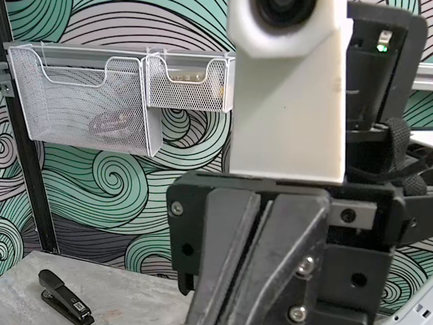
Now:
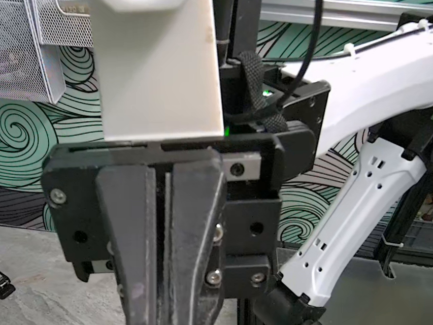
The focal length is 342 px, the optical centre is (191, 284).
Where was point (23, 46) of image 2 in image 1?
[131, 109]
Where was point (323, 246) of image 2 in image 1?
[425, 313]
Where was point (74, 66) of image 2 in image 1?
[172, 126]
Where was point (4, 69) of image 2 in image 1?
[114, 127]
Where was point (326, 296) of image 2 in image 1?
out of view
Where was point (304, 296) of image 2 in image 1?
out of view
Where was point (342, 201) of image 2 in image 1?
out of view
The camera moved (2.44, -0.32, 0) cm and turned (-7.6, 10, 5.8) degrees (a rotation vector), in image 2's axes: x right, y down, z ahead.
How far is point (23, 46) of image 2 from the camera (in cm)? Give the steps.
Match in image 1: (131, 109)
Lens distortion: small, but non-square pixels can throw off triangulation
Depth ~ 53.1 cm
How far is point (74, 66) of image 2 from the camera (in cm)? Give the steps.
Match in image 1: (172, 126)
Lens distortion: small, but non-square pixels can throw off triangulation
Depth ~ 61.9 cm
